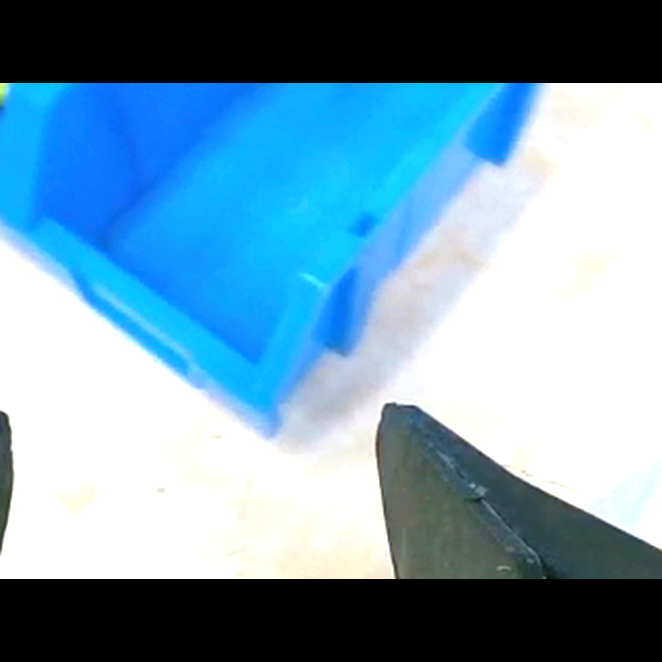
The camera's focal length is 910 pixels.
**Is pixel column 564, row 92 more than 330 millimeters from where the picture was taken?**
yes

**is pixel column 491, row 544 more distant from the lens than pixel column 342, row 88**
no

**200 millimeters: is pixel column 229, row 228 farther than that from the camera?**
yes

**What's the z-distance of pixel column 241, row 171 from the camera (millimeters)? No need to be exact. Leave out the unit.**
473

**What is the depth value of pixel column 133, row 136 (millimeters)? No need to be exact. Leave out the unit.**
422

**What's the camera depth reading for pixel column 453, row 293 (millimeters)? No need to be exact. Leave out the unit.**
452

